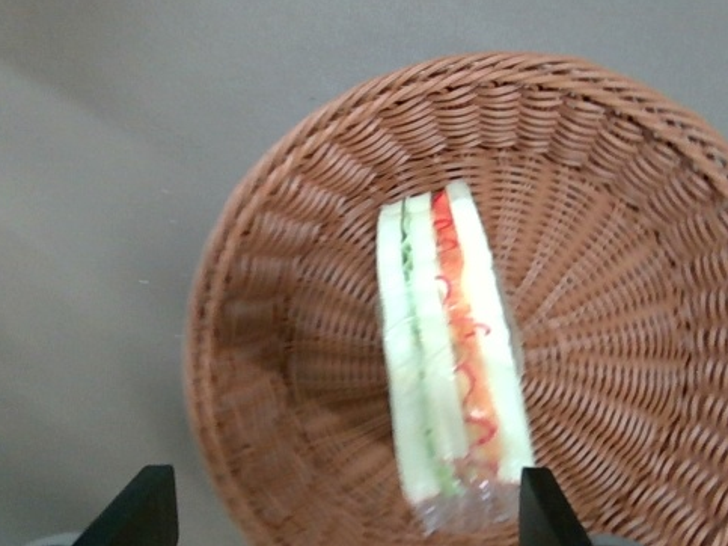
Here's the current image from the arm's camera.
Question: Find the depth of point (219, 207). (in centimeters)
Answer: 33 cm

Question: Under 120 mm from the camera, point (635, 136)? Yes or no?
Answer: no

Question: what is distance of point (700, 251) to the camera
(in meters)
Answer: 0.28 m

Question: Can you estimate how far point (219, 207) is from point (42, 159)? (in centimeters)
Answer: 10 cm

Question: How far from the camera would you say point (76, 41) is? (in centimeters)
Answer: 33 cm

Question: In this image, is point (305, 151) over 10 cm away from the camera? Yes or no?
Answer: yes

